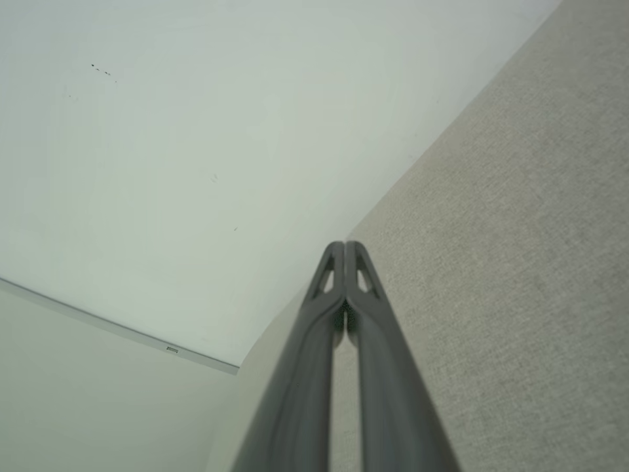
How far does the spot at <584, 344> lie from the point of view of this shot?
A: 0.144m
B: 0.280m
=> A: 0.144m
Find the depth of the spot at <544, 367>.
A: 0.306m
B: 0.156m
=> B: 0.156m
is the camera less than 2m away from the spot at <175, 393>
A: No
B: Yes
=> B: Yes
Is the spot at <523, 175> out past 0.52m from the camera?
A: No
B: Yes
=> A: No
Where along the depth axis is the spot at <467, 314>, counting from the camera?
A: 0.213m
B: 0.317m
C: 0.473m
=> A: 0.213m
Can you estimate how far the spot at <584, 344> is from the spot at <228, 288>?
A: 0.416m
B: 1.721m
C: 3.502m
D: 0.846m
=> D: 0.846m
